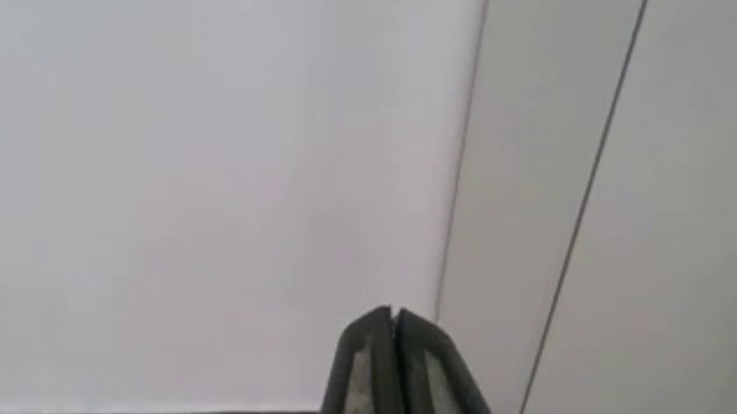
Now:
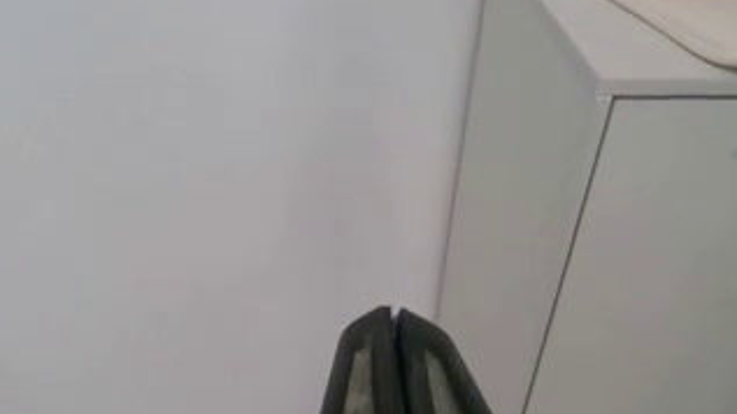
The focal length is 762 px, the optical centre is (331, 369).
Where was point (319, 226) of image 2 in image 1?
[321, 111]
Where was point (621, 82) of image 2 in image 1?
out of view
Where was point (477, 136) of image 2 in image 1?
out of view
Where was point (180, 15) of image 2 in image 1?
out of view
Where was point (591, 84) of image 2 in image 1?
out of view
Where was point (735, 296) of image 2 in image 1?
out of view
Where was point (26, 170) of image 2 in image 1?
out of view
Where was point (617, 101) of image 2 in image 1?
out of view
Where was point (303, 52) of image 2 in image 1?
out of view
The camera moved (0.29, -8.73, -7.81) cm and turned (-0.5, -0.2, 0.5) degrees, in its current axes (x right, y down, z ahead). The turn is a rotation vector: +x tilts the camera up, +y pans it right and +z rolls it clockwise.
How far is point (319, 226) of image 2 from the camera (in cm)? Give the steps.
Same point in image 1: (321, 111)
Lens distortion: small
Corrected for the turn = (321, 111) rotated by (0.5, 0.2, -0.5) degrees = (321, 104)
Disparity in y = 104 − 226 = -122 px
Pixels from centre = 104 − 369 = -265 px
Depth = (focal length × move down − pixels from centre × move ahead) ÷ disparity = (762 × (-8.73) − (-265) × (-7.81)) ÷ (-122) = (-6652.26 − 2069.65) ÷ (-122) = -8721.91 ÷ (-122) = 71.5 cm
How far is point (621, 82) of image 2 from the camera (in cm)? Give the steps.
Same point in image 1: out of view, so can't triangulate
Estimated depth ≈ 36.6 cm
